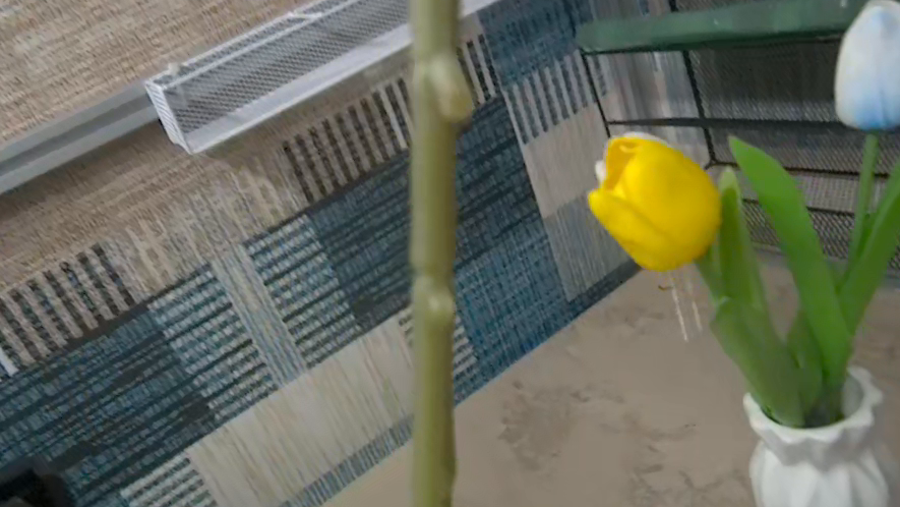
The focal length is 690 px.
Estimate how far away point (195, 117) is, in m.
0.543
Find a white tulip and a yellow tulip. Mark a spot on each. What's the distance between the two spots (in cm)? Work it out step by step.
White tulip: at (890, 81), depth ≈ 24.8 cm
Yellow tulip: at (659, 209), depth ≈ 21.9 cm
Offset in the image plane ≈ 10.6 cm
Depth offset = 24.8 - 21.9 = 2.9 cm
Straight-line distance = sqrt(offset in the image plane^2 + depth offset^2) = sqrt(10.6^2 + 2.9^2) = 11.0 cm
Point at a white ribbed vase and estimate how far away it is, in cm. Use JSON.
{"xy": [822, 471], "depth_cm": 29.4}
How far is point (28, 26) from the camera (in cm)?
55.0
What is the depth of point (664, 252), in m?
0.228
